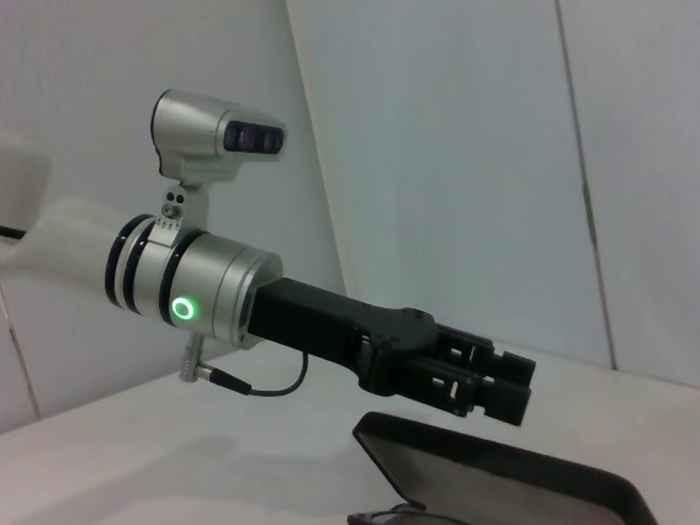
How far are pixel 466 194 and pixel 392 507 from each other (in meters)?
0.29

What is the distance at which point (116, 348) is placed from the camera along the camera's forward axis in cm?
76.1

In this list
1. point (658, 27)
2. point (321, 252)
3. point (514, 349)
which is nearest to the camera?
point (658, 27)

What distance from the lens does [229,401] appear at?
0.65 meters

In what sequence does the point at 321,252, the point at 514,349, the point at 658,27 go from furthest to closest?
the point at 321,252
the point at 514,349
the point at 658,27

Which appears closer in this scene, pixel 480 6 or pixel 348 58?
pixel 480 6

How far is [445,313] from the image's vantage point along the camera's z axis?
2.267 ft

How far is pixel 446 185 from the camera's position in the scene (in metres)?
0.65

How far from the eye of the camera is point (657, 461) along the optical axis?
44.9cm

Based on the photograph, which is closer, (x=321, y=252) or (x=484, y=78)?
(x=484, y=78)

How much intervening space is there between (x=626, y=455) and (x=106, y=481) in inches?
14.04

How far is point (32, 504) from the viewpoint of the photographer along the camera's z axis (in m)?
0.54

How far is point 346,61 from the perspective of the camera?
71.3 cm

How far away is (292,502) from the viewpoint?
46.4 cm

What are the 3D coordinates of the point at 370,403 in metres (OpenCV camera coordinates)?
(0.016, 0.112, 0.592)

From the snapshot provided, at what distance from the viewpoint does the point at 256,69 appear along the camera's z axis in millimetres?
795

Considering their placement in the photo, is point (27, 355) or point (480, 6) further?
point (27, 355)

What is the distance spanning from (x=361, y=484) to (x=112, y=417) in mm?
306

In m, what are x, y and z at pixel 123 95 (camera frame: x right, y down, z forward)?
(-0.222, -0.164, 0.733)

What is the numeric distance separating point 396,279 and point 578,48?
0.30m

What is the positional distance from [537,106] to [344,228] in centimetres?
29.3

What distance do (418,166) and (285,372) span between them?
0.752 feet

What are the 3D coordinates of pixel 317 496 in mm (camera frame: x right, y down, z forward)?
(-20, 145, 466)
